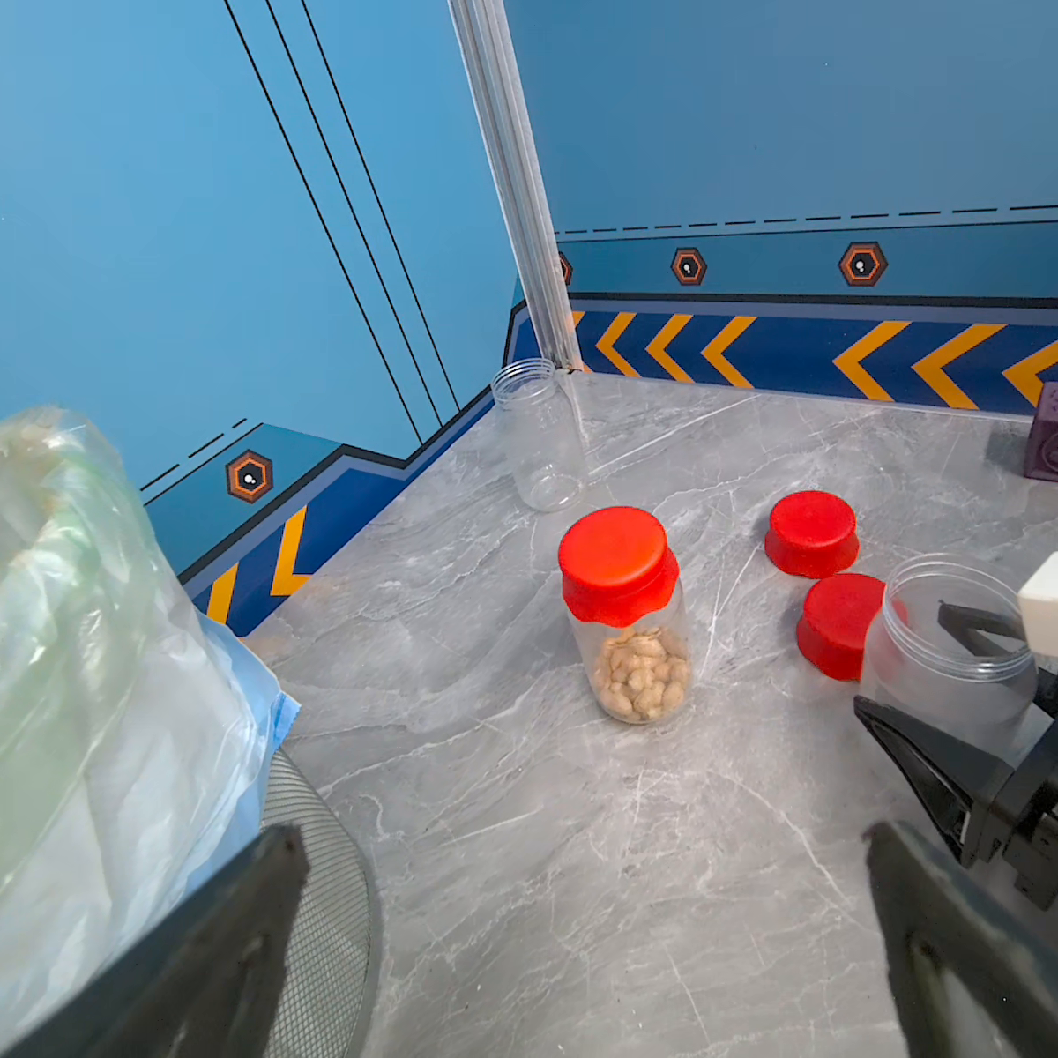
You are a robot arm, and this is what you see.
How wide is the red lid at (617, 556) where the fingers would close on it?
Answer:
about 66 millimetres
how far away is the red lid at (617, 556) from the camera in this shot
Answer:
about 339 millimetres
